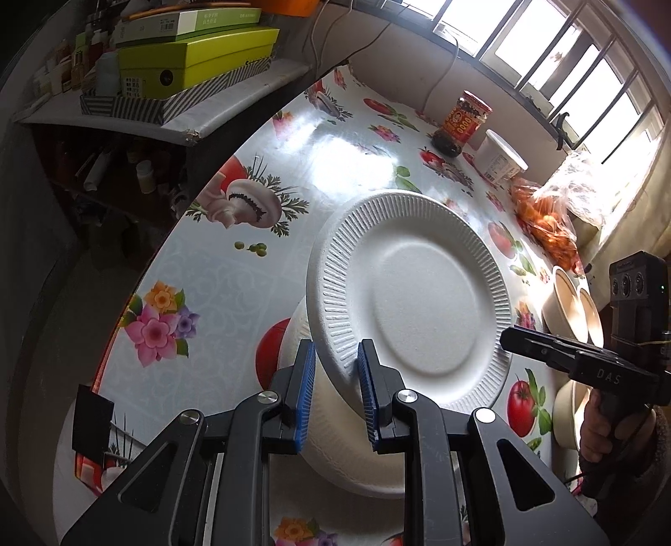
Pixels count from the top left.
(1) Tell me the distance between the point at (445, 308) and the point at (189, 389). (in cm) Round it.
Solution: 18
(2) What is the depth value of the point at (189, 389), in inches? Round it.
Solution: 5
